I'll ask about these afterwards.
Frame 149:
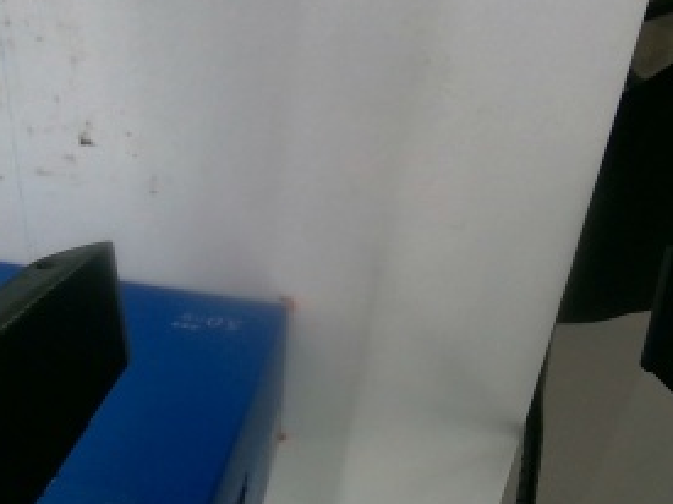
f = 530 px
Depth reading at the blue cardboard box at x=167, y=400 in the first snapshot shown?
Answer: 21.6cm
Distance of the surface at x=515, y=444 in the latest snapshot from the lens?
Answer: 31.9cm
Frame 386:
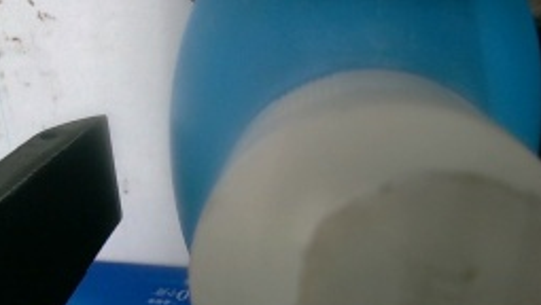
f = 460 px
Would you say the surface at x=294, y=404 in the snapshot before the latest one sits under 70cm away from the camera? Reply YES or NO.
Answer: YES
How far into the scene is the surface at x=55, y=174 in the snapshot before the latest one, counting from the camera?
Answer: 28.2cm
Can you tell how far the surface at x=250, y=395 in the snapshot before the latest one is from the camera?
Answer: 22.6cm
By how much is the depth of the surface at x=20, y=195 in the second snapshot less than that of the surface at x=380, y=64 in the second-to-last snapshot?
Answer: 17.4cm
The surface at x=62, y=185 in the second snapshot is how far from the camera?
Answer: 8.3cm
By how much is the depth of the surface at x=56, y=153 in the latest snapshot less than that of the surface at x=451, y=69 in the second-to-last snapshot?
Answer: 16.2cm
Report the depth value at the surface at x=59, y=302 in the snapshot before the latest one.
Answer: 7.6cm
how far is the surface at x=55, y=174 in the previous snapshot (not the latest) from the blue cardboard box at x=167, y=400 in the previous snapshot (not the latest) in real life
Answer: 14.6cm
